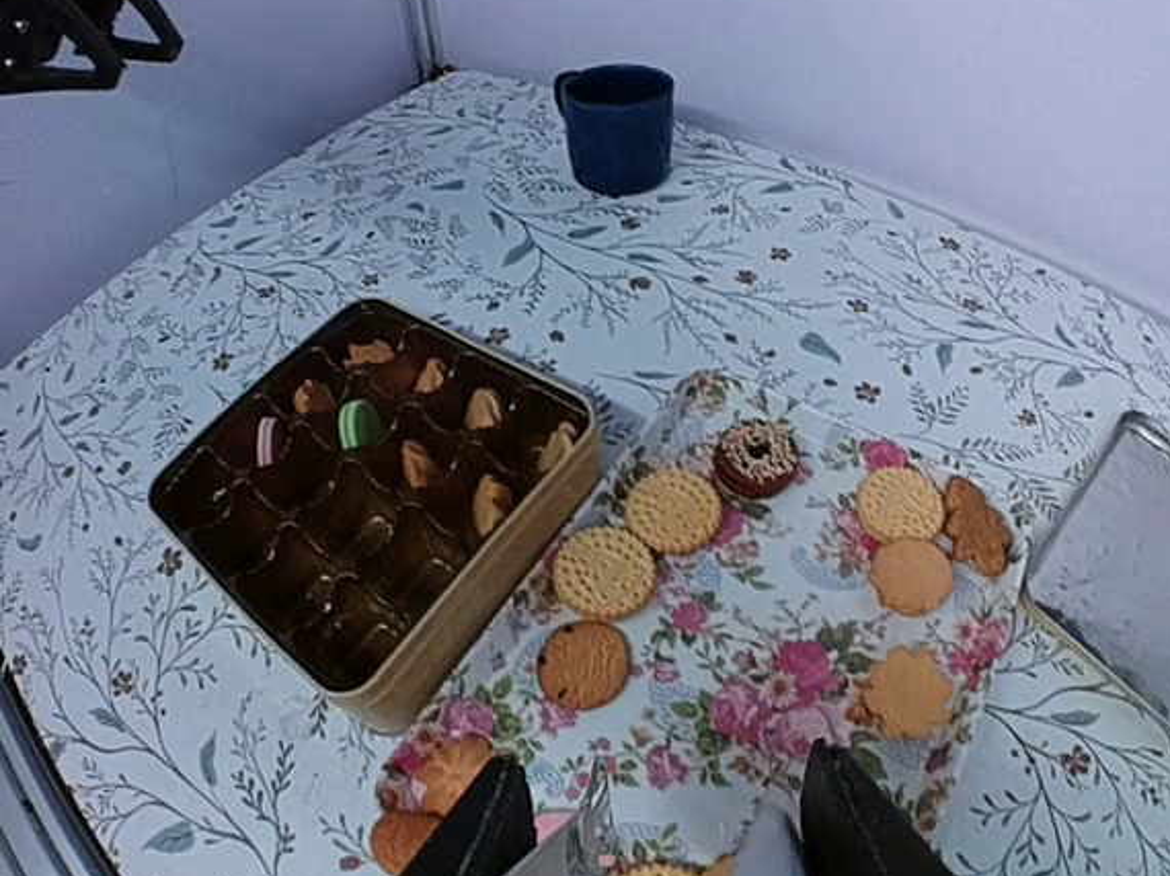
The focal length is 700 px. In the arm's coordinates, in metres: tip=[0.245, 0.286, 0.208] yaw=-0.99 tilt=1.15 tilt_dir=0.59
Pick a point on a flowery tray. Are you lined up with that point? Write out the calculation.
Flowery tray: pixel (789, 663)
Going straight down, the gripper lands at: (672, 870)
Offset right in the picture ≈ 0.055 m
Offset up in the picture ≈ 0.092 m
Picture right, in the arm's axes = (cos(yaw), sin(yaw)) = (cos(-0.99), sin(-0.99)) = (0.549, -0.836)
Picture up, in the arm's axes = (-sin(yaw), cos(yaw)) = (0.836, 0.549)
Move = offset right · picture right + offset up · picture up = 0.055 · (0.549, -0.836) + 0.092 · (0.836, 0.549) = (0.107, 0.005) m
New position = tip + move = (0.245, 0.286) + (0.107, 0.005) = (0.352, 0.291) m
Distance to move = √(0.107² + 0.005²) = 0.107 m
Lined up (within 0.02 m)? 0.107 ≥ 0.02, so no
